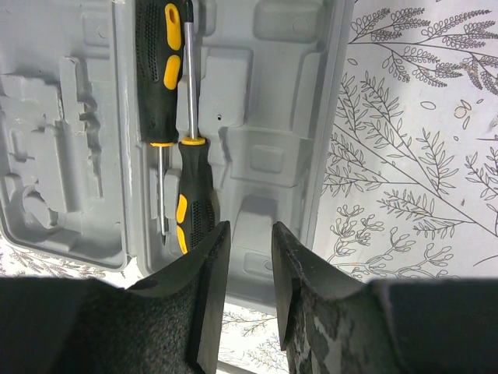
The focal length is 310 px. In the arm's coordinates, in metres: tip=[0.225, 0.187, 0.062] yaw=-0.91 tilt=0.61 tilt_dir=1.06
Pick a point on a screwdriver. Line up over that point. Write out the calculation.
Screwdriver: pixel (194, 212)
Spot straight below the gripper: (272, 195)
Error right in the picture ≈ -0.045 m
Error up in the picture ≈ -0.008 m
Picture right, in the arm's axes = (cos(yaw), sin(yaw)) = (cos(-0.91), sin(-0.91)) = (0.614, -0.790)
Picture up, in the arm's axes = (-sin(yaw), cos(yaw)) = (0.790, 0.614)
Move = error right * picture right + error up * picture up = -0.045 * (0.614, -0.790) + (-0.008) * (0.790, 0.614) = (-0.034, 0.031) m
New position = tip + move = (0.225, 0.187) + (-0.034, 0.031) = (0.191, 0.218) m
Distance to move = sqrt((-0.034)^2 + 0.031^2) = 0.046 m
Lined up before the move (within 0.02 m)? 0.046 >= 0.02, so no
